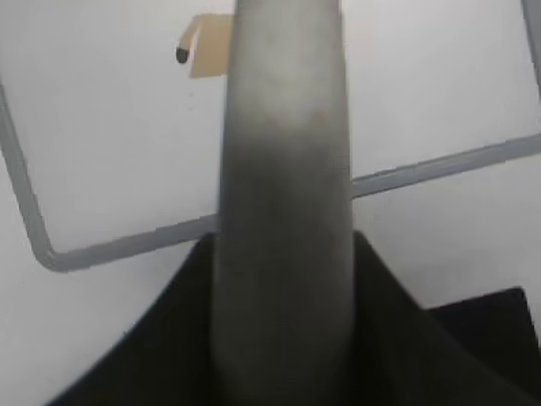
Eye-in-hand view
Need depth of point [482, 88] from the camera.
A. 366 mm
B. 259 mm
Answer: B. 259 mm
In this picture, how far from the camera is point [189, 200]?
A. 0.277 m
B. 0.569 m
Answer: A. 0.277 m
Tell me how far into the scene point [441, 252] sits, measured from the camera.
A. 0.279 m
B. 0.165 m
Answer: A. 0.279 m
